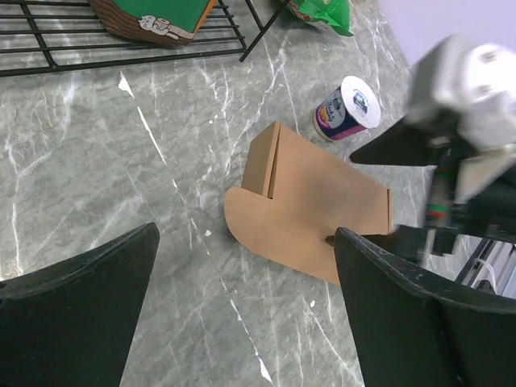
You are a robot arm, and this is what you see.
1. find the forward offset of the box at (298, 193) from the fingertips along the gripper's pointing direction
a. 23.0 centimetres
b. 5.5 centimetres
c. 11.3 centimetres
c. 11.3 centimetres
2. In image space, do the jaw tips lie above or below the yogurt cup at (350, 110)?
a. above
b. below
b. below
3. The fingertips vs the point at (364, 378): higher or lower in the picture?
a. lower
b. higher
b. higher
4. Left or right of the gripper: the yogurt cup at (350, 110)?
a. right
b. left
a. right
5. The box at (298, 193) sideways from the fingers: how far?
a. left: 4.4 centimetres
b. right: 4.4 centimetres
b. right: 4.4 centimetres
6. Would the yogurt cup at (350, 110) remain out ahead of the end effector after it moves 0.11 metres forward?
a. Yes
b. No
a. Yes
